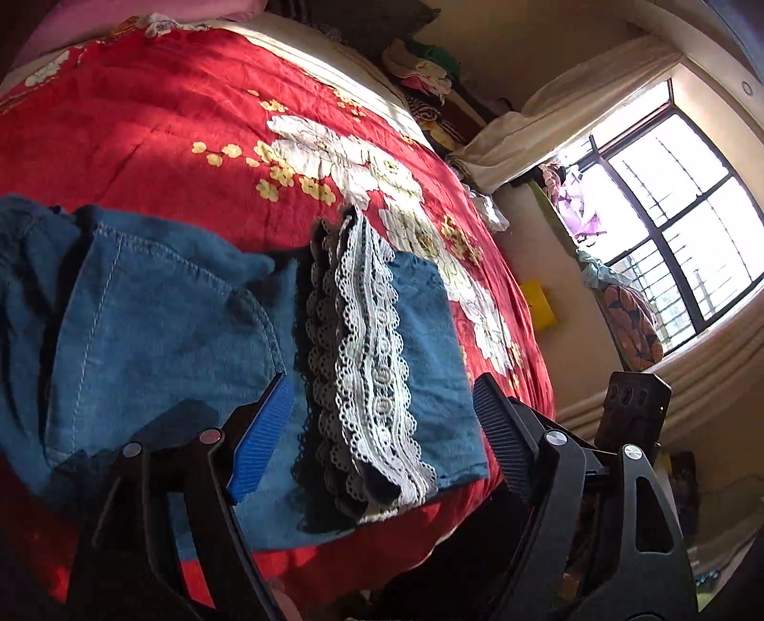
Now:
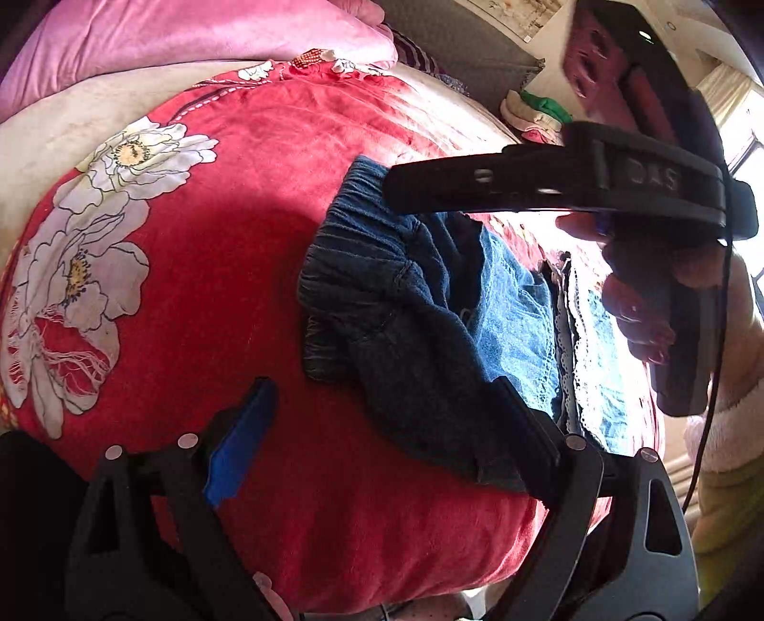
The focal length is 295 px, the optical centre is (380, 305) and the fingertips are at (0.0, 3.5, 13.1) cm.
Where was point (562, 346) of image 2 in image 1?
[324, 344]
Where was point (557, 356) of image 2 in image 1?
[309, 359]
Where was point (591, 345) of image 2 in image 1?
[374, 335]
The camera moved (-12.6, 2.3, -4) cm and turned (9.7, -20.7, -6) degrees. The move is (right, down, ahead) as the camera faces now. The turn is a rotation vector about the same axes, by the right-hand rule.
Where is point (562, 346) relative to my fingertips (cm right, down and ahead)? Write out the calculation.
Same point in image 1: (324, 344)
Lens distortion: too large to triangulate
Depth ~ 19.9 cm
Right of the camera ~ 14.3 cm
Down from the camera ~ 3.2 cm
From the fingertips = (right, down, depth) - fingertips = (14.3, 3.2, 19.9) - (0.0, 3.5, 13.1) = (14.3, -0.3, 6.8) cm
Between the fingers? no
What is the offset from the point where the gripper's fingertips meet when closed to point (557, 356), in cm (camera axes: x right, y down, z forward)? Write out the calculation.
Same point in image 1: (309, 359)
Lens distortion: too large to triangulate
Depth ~ 19.5 cm
Right of the camera ~ 13.6 cm
Down from the camera ~ 3.9 cm
From the fingertips = (right, down, depth) - fingertips = (13.6, 3.9, 19.5) - (0.0, 3.5, 13.1) = (13.6, 0.4, 6.4) cm
Between the fingers? no
